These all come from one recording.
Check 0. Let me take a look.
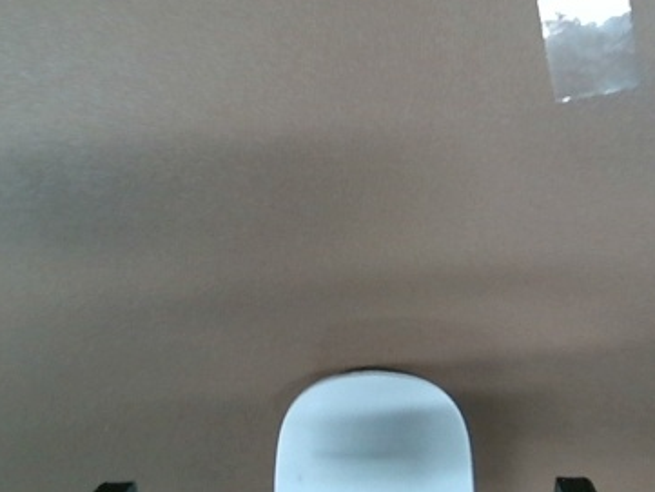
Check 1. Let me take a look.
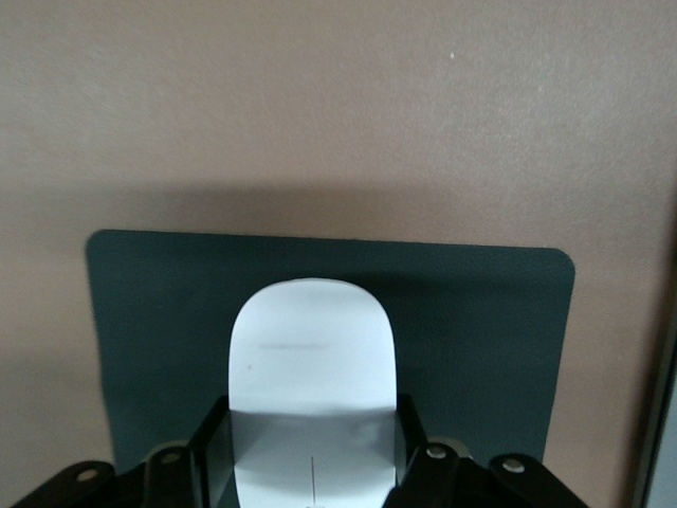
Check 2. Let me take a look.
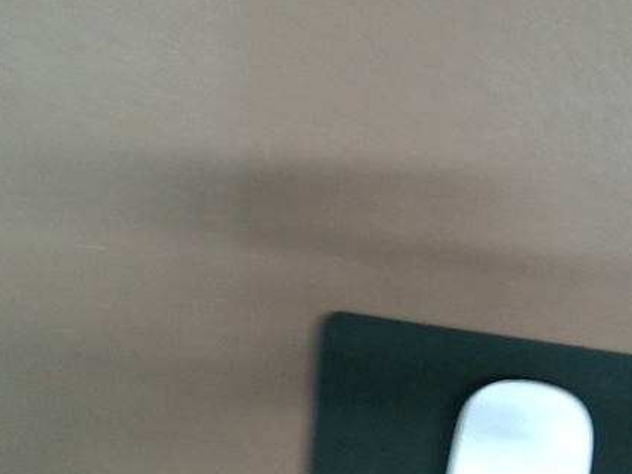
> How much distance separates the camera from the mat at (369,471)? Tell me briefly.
0.271 m from the camera.
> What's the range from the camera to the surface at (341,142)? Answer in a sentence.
I'd say 0.244 m.
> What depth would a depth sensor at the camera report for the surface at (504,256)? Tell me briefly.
Around 0.235 m.
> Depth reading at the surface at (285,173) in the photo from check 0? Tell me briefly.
Maybe 0.206 m.
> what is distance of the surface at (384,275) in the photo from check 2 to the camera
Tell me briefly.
0.250 m or so.
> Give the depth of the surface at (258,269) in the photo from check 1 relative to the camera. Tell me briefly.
Close to 0.170 m.
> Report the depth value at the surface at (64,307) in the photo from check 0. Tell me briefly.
Roughly 0.225 m.
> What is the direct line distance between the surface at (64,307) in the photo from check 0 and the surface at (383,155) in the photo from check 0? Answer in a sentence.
It's about 0.110 m.
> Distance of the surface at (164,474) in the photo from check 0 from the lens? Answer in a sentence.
Its depth is about 0.234 m.
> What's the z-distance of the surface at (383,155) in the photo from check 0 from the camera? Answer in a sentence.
I'd say 0.200 m.
